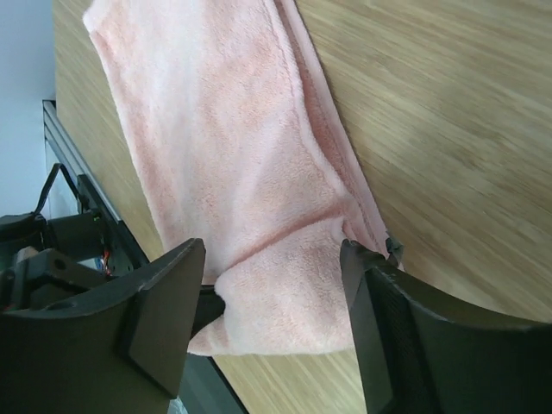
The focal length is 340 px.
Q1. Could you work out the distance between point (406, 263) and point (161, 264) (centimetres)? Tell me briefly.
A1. About 10.9 centimetres.

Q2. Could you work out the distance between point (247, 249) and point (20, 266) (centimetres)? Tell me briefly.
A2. About 12.8 centimetres.

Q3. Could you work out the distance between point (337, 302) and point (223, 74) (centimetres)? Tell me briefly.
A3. About 14.7 centimetres.

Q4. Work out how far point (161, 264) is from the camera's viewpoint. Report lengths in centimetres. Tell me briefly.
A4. 10.8 centimetres from the camera.

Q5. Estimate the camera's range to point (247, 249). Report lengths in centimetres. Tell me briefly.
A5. The depth is 21.3 centimetres.

